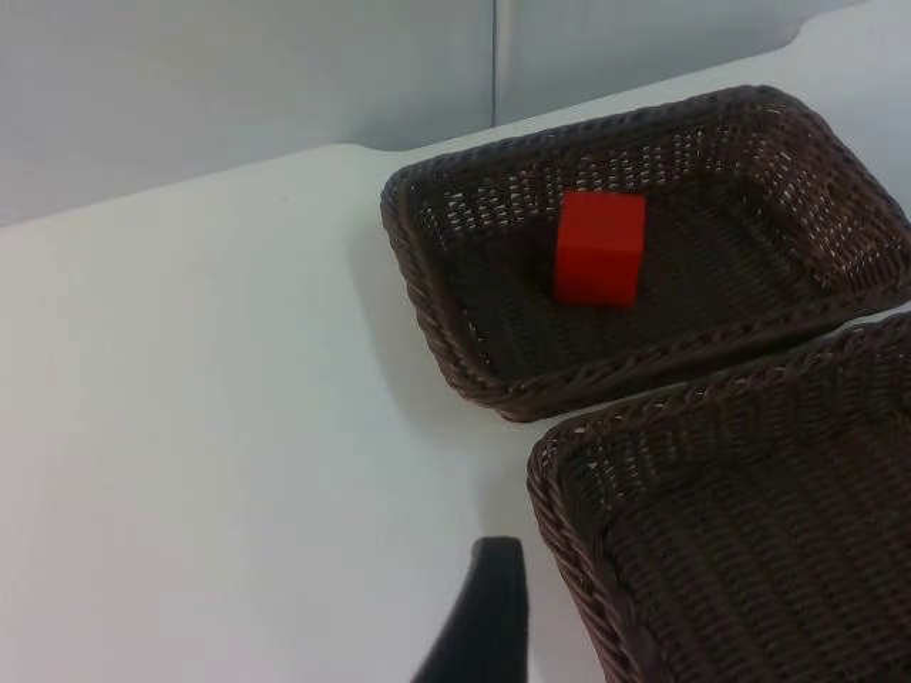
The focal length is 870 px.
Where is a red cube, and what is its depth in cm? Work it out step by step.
Position in the image: (602, 226)
Edges: (596, 303), (604, 194)
Size in pixels = sqrt((604 - 596)**2 + (303 - 194)**2) = 109 px
Actual size ~ 6.6 cm
Distance = focal length * actual size / size in pixels = 870 * 6.6 / 109 = 52.7 cm
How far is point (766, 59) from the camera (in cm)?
72.6
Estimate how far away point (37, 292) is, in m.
0.587
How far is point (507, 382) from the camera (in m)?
0.450
